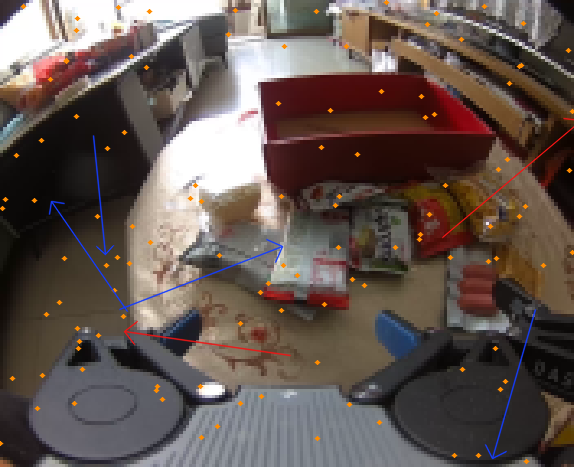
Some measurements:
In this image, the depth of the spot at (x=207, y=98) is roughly 1110 millimeters.
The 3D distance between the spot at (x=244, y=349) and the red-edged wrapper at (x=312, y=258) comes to 89 millimeters.
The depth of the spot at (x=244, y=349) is 197 millimeters.
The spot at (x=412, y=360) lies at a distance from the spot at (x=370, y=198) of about 204 millimeters.
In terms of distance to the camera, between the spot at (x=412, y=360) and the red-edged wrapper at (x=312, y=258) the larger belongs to the red-edged wrapper at (x=312, y=258).
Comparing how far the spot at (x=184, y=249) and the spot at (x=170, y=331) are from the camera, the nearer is the spot at (x=170, y=331).
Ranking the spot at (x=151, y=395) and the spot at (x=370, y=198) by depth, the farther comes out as the spot at (x=370, y=198).
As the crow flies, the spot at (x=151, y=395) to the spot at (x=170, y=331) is 51 millimeters.
